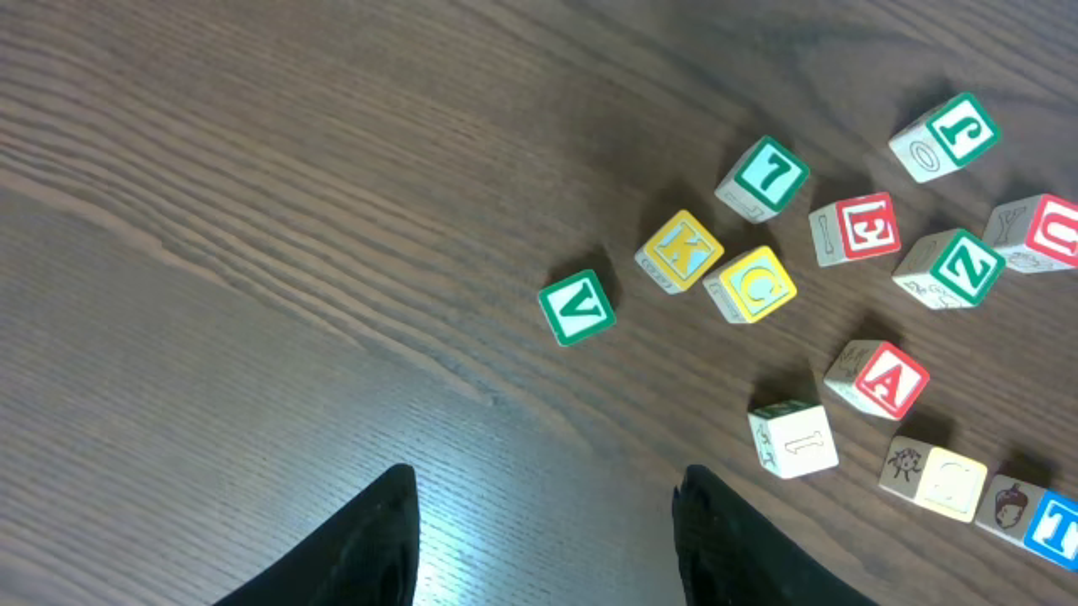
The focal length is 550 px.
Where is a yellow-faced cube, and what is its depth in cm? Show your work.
Position in the image: (679, 253)
Endpoints: (654, 278), (703, 229)
Size in the image = sqrt((703 - 654)^2 + (278 - 229)^2) = 69 px
True size: about 3.4 cm
Depth = focal length * true size / size in the image = 550 * 3.4 / 69 = 27.1 cm
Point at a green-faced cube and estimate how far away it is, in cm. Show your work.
Position in the image: (949, 271)
Endpoints: (924, 304), (974, 238)
Size in the image = sqrt((974 - 924)^2 + (304 - 238)^2) = 83 px
True size: about 4.0 cm
Depth = focal length * true size / size in the image = 550 * 4.0 / 83 = 26.5 cm
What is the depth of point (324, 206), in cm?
30.2
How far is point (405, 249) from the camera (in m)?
0.301
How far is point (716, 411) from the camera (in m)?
0.298
